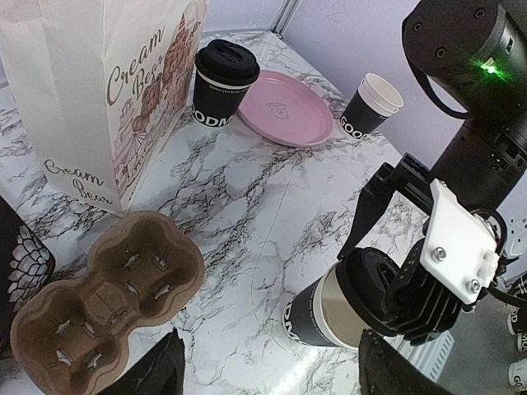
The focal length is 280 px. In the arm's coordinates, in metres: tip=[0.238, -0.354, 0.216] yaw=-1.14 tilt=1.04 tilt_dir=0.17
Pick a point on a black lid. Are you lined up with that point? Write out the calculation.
Black lid: pixel (226, 62)
Where the gripper would land if lowered straight down: (194, 351)
Error right in the picture ≈ -0.020 m (measured in the arm's xy plane; from this camera angle, the point appears right of the landing spot)
Error up in the picture ≈ 0.315 m
Picture right, in the arm's axes = (cos(yaw), sin(yaw)) = (cos(-1.14), sin(-1.14)) = (0.418, -0.909)
Picture up, in the arm's axes = (-sin(yaw), cos(yaw)) = (0.909, 0.418)
Move = error right × picture right + error up × picture up = -0.020 × (0.418, -0.909) + 0.315 × (0.909, 0.418) = (0.278, 0.150) m
Goal = tip + move = (0.238, -0.354) + (0.278, 0.150) = (0.516, -0.204) m
Length of the move = √(0.278² + 0.150²) = 0.316 m
Lined up (within 0.02 m)? 0.316 ≥ 0.02, so no
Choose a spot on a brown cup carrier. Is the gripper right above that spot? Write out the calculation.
Brown cup carrier: pixel (70, 332)
Where the gripper would land if lowered straight down: (194, 351)
Error right in the picture ≈ -0.133 m
Error up in the picture ≈ -0.002 m
Picture right, in the arm's axes = (cos(yaw), sin(yaw)) = (cos(-1.14), sin(-1.14)) = (0.418, -0.909)
Picture up, in the arm's axes = (-sin(yaw), cos(yaw)) = (0.909, 0.418)
Move = error right × picture right + error up × picture up = -0.133 × (0.418, -0.909) + (-0.002) × (0.909, 0.418) = (-0.057, 0.120) m
Goal = tip + move = (0.238, -0.354) + (-0.057, 0.120) = (0.181, -0.234) m
Length of the move = √((-0.057)² + 0.120²) = 0.133 m
Lined up (within 0.02 m)? 0.133 ≥ 0.02, so no
